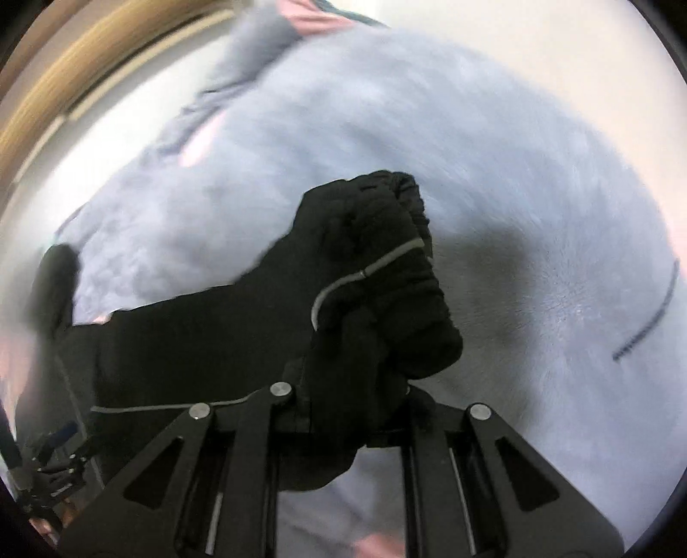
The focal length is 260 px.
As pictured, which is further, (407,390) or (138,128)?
(138,128)

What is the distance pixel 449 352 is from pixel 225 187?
0.294 meters

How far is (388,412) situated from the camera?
0.257ft

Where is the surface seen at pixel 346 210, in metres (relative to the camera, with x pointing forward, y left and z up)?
(0.094, -0.002, 0.025)

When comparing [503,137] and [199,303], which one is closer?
[503,137]

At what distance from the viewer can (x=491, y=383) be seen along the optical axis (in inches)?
5.00

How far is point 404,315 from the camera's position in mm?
80

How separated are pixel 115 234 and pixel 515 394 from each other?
61.3 cm

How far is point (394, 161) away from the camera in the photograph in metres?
0.168

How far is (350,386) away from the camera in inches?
3.05

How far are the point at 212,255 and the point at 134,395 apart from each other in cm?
17.9

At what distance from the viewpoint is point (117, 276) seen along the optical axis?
32.7cm

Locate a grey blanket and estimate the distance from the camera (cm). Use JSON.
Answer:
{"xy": [494, 180], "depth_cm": 13.7}

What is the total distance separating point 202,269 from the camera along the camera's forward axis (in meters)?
0.270

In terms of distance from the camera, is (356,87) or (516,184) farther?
(356,87)

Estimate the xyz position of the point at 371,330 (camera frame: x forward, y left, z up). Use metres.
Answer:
(0.083, -0.009, -0.016)

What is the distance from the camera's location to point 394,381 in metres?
0.083

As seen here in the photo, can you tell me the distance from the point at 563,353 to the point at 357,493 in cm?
17.3

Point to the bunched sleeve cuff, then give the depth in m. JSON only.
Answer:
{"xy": [387, 266], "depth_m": 0.084}
